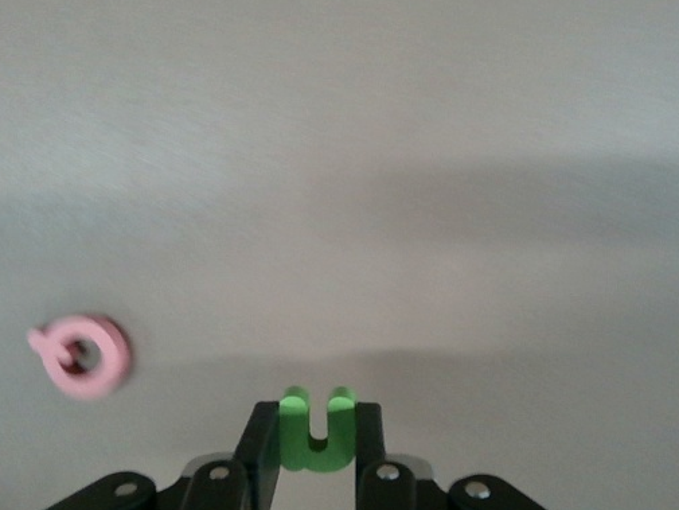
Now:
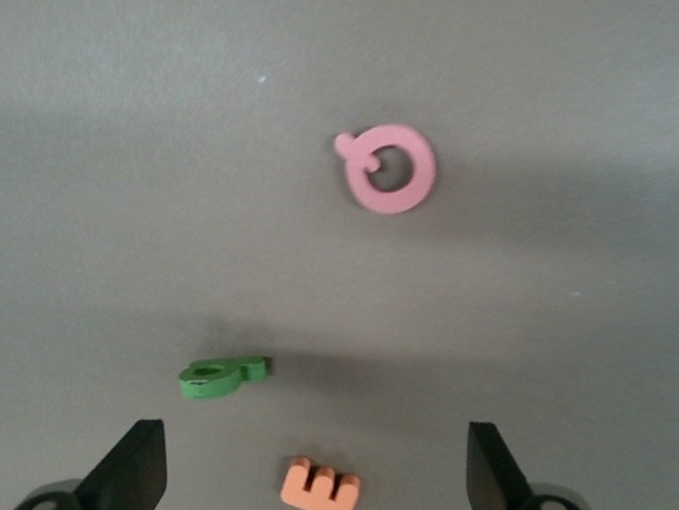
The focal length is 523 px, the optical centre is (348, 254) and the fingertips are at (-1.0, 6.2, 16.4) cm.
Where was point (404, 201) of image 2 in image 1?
[99, 387]
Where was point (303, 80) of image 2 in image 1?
out of view
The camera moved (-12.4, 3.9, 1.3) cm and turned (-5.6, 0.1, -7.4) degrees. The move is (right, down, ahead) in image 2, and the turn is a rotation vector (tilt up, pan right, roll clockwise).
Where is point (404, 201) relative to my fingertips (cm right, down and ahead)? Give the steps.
In image 1: (99, 387)
Lens distortion: small
Corrected for the turn = (99, 387) rotated by (5.6, -0.1, 7.4) degrees = (90, 302)
Disparity in x = 90 − 404 = -314 px
Pixels from centre = 90 − 348 = -258 px
Depth = (focal length × move right − pixels from centre × move ahead) ÷ disparity = (523 × (-12.4) − (-258) × 1.3) ÷ (-314) = (-6485.2 − (-335.4)) ÷ (-314) = -6149.8 ÷ (-314) = 19.6 cm
Right of the camera = (x − centre x) × depth ÷ focal length = (404 − 348) × 19.6 ÷ 523 = 2.1 cm
Down from the camera = (y − centre y) × depth ÷ focal length = (201 − 254) × 19.6 ÷ 523 = -2.0 cm
From the fingertips = (right, down, depth) − fingertips = (2.1, -2.0, 19.6) − (-1.0, 6.2, 16.4) = (3.1, -8.2, 3.2) cm
Is that point where the fingertips would close? no
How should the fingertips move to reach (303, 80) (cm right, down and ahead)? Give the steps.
In image 1: out of view, so can't triangulate
Depth ≈ 19.6 cm
Right of the camera = (x − centre x) × depth ÷ focal length = (303 − 348) × 19.6 ÷ 523 = -1.7 cm
Down from the camera = (y − centre y) × depth ÷ focal length = (80 − 254) × 19.6 ÷ 523 = -6.5 cm
From the fingertips = (right, down, depth) − fingertips = (-1.7, -6.5, 19.6) − (-1.0, 6.2, 16.4) = (-0.7, -12.7, 3.2) cm
Is that point where the fingertips would close? no
